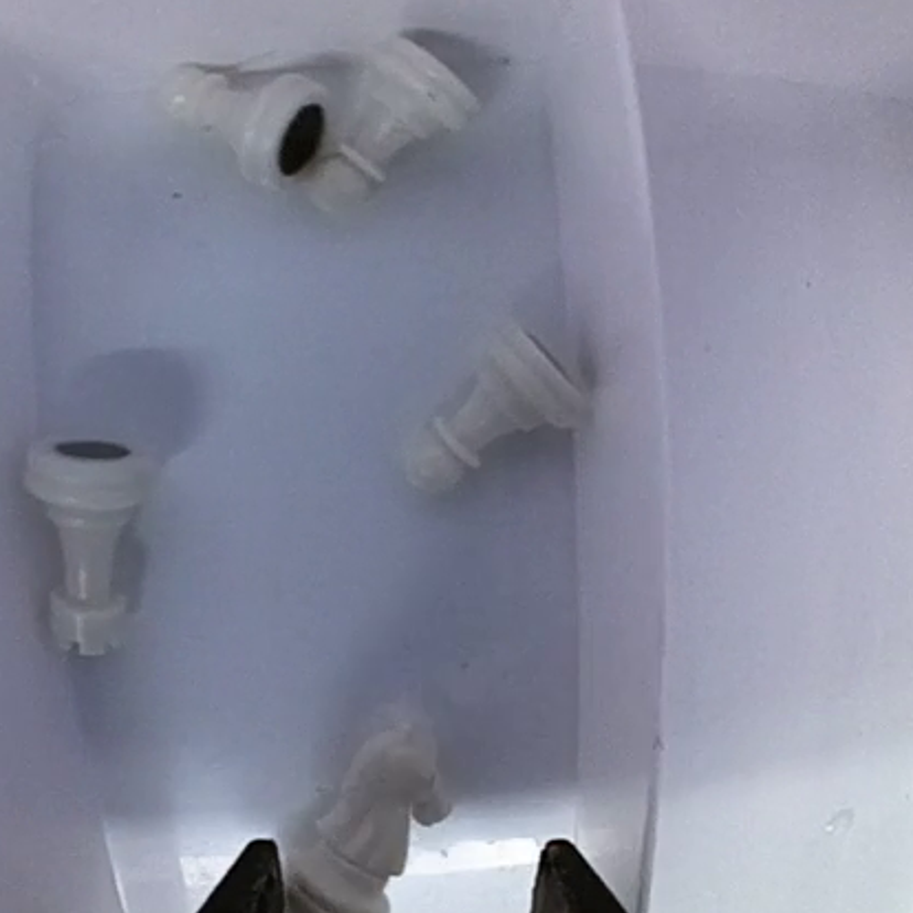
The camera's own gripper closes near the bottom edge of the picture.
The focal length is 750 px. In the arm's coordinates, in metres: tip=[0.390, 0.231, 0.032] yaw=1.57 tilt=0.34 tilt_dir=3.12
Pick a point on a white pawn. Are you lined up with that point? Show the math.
White pawn: pixel (521, 395)
Spot straight below the gripper: (408, 838)
Gap right in the picture ~ 0.014 m
Gap up in the picture ~ 0.065 m
Picture right, in the arm's axes = (cos(yaw), sin(yaw)) = (cos(1.57), sin(1.57)) = (0.001, 1.000)
Picture up, in the arm's axes = (-sin(yaw), cos(yaw)) = (-1.000, 0.001)
Move = gap right * picture right + gap up * picture up = 0.014 * (0.001, 1.000) + 0.065 * (-1.000, 0.001) = (-0.065, 0.014) m
Target = tip + move = (0.390, 0.231) + (-0.065, 0.014) = (0.325, 0.245) m
Length of the move = sqrt((-0.065)**2 + 0.014**2) = 0.066 m
Lined up (within 0.02 m)? 0.066 >= 0.02, so no
